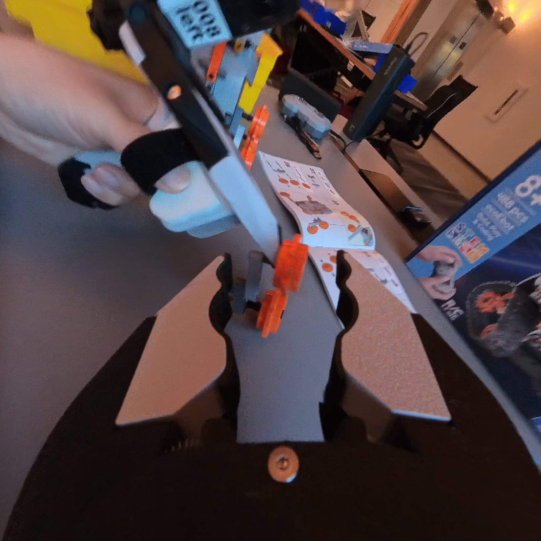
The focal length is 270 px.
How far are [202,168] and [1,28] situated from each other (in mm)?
369

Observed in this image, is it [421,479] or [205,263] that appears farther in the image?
[205,263]

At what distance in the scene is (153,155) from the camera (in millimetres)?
144

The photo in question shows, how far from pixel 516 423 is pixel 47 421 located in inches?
15.58

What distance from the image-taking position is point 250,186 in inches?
5.84

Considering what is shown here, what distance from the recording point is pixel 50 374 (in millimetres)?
146

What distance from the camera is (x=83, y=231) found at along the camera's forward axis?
0.206 meters

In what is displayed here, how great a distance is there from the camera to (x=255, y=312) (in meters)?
0.221

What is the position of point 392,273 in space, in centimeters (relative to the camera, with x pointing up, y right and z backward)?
(-0.4, 15.7, -33.2)

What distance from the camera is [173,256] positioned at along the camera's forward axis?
224 millimetres

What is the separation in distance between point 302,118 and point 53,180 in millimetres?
431

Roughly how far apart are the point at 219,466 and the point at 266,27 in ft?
0.779

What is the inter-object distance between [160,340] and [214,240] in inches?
6.97

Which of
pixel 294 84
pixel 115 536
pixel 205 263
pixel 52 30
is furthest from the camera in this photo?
pixel 294 84

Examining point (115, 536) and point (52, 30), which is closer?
point (115, 536)

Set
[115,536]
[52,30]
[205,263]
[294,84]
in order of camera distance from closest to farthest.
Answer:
[115,536] < [205,263] < [52,30] < [294,84]

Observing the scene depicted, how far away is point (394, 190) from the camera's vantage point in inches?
21.92

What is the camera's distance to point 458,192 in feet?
13.286

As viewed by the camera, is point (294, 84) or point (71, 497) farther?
point (294, 84)

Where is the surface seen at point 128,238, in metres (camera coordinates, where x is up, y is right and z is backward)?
(0.025, -0.110, -0.217)

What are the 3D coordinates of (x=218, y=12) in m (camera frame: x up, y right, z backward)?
(0.155, -0.030, -0.167)

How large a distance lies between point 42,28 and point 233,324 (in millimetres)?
379

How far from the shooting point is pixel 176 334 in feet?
0.280
